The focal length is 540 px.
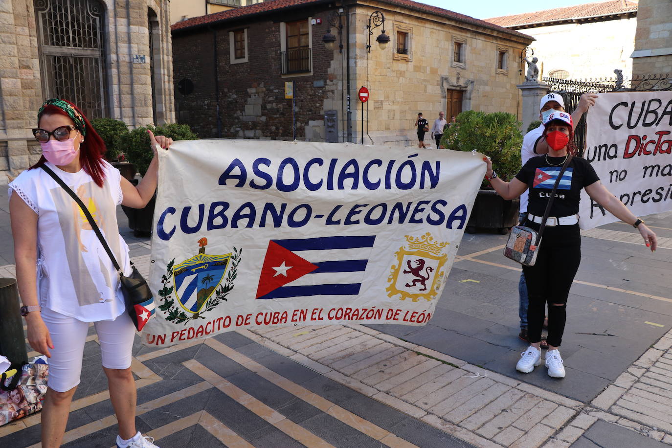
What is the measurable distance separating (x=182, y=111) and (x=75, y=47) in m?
15.5

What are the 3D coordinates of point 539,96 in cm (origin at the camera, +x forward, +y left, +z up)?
(1419, -530, 332)

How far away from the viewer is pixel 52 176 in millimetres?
2684

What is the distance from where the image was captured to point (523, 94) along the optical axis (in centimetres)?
1456

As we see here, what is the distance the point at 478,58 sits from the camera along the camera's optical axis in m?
29.1

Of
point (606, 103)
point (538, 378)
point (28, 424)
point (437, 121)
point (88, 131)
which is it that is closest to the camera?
point (88, 131)

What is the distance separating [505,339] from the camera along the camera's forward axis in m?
4.82

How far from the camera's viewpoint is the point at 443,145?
10.1 meters

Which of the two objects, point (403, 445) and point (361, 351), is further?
point (361, 351)

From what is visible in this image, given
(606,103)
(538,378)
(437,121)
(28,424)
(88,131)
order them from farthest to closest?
(437,121), (606,103), (538,378), (28,424), (88,131)

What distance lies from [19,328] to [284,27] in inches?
932

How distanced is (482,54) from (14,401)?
29.6m

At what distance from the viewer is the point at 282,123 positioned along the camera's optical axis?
2608cm

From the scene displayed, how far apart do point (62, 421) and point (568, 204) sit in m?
3.49

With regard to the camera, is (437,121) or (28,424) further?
(437,121)

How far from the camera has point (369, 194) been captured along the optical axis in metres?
3.90

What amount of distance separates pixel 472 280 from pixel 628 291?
1.69 m

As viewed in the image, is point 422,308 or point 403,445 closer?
point 403,445

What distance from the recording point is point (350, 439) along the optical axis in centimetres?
329

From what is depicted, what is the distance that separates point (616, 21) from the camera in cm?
3675

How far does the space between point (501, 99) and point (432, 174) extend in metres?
29.7

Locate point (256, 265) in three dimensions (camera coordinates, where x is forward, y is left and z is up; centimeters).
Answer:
(370, 54, -28)

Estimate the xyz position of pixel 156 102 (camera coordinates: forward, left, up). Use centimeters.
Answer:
(1908, 630, 424)
